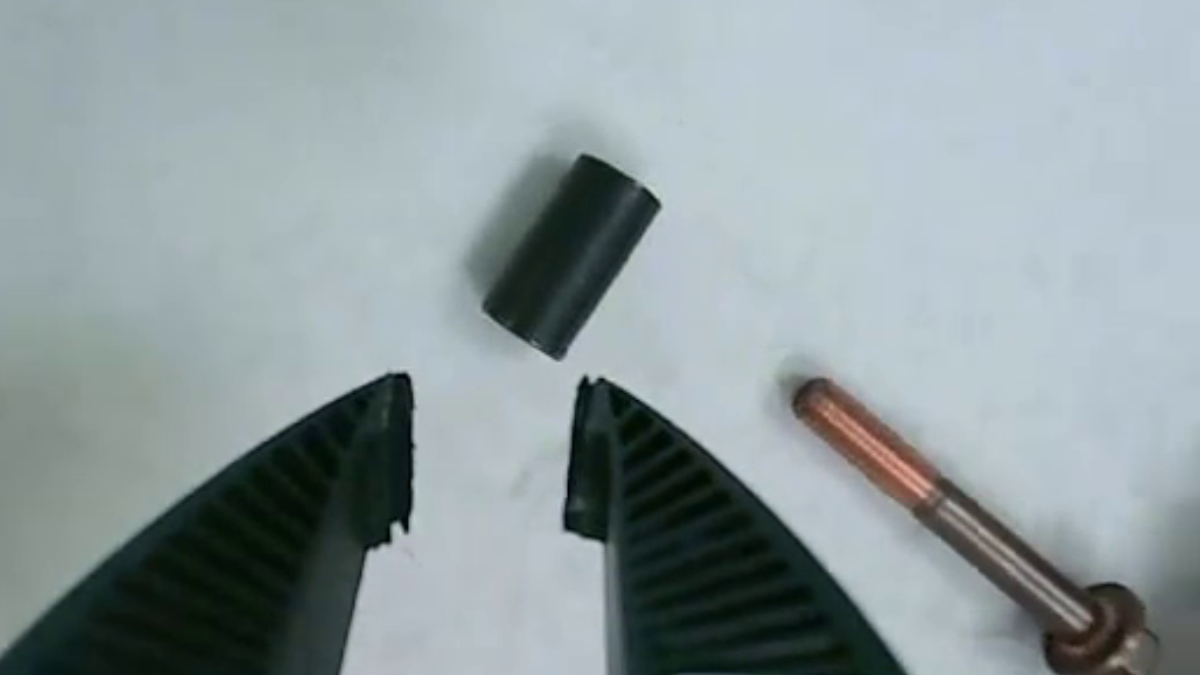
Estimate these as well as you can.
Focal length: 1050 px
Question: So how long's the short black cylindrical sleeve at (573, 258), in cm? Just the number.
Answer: 3.4

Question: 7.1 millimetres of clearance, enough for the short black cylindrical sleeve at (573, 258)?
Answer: nope

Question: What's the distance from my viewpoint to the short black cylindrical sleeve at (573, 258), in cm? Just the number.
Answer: 18.7

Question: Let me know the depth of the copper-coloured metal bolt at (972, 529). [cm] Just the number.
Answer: 19.0

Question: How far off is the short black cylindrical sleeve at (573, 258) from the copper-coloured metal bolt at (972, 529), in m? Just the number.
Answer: 0.087

